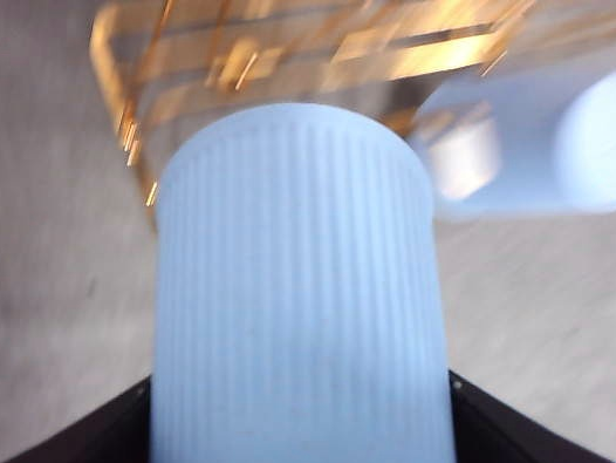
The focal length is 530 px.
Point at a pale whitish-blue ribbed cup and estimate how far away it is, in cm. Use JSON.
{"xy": [303, 433], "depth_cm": 8.6}
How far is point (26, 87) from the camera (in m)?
0.28
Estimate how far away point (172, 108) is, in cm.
30.6
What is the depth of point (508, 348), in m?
0.40
